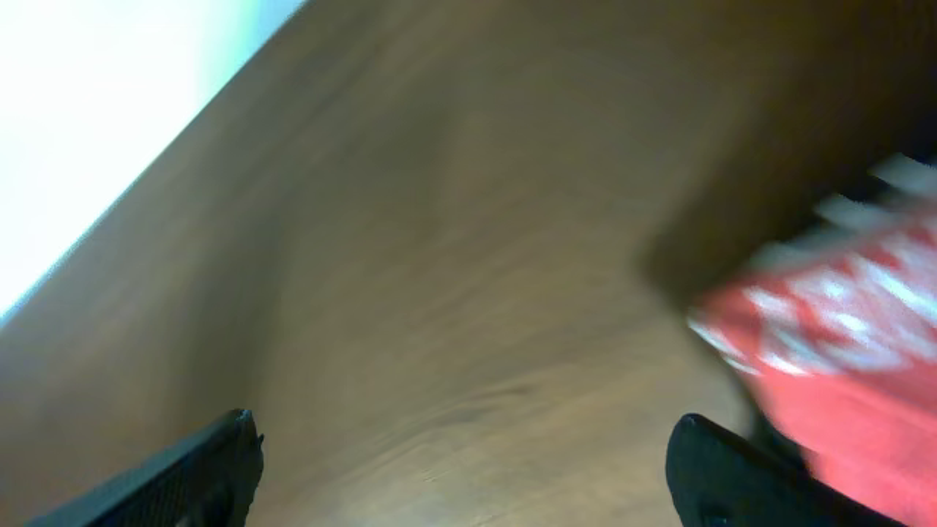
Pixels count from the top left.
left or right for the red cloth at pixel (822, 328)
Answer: right
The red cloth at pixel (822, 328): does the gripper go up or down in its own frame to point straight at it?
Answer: down
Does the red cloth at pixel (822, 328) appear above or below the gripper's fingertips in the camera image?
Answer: above
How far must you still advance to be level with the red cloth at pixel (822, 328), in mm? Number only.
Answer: 144
